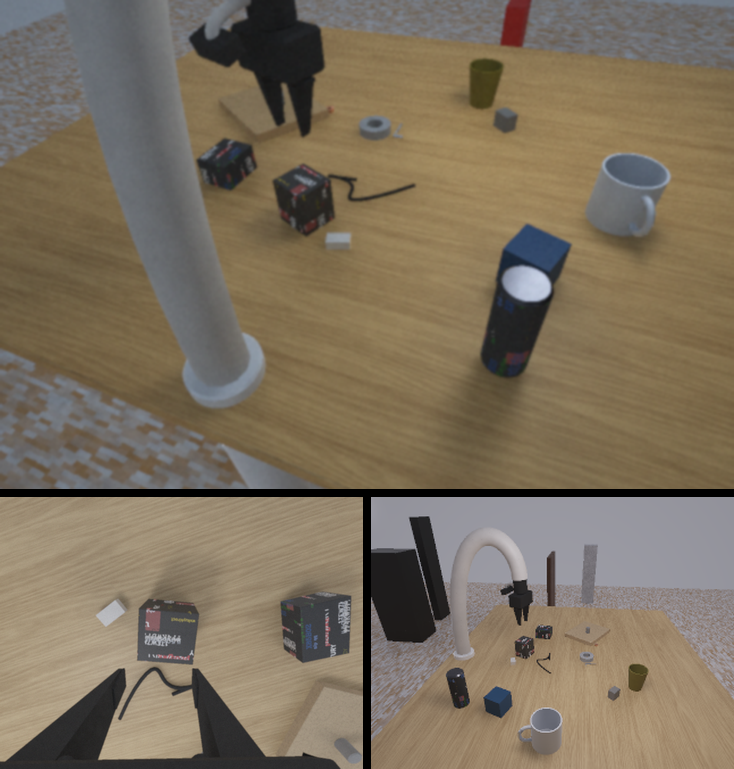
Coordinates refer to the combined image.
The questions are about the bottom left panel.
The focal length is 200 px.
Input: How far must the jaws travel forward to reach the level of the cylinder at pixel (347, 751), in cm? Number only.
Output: 11.4
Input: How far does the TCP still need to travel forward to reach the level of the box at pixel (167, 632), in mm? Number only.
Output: 83
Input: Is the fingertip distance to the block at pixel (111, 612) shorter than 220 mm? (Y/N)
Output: Y
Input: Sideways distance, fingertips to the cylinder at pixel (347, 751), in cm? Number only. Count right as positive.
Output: +28.4
